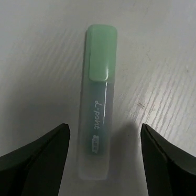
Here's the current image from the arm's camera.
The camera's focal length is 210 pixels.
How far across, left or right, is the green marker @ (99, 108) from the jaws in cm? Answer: Left by 0.4 centimetres.
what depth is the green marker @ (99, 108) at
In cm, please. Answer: Approximately 15.5 centimetres.
